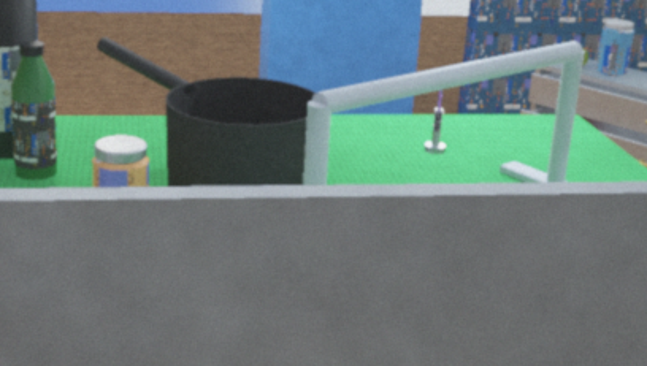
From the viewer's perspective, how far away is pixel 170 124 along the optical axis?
1223 millimetres

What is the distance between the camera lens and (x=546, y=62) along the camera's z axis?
1.230 metres

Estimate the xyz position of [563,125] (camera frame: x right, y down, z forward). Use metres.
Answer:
(0.306, -0.073, 1.307)

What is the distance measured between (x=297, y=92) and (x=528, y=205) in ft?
2.181

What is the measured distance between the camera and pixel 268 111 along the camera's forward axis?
1.362 meters

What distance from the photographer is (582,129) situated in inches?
62.88

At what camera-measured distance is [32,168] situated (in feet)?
4.151

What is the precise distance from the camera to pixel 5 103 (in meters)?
1.302

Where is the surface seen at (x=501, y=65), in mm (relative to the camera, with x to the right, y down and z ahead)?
(206, -136, 1176)

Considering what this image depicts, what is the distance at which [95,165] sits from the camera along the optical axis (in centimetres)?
111.7

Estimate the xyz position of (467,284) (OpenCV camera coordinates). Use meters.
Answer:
(0.100, 0.071, 0.720)

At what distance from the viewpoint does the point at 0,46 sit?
50.08 inches

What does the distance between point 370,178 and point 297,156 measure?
0.550ft

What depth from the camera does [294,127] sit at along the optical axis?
3.915 feet

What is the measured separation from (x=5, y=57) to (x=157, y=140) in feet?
0.837
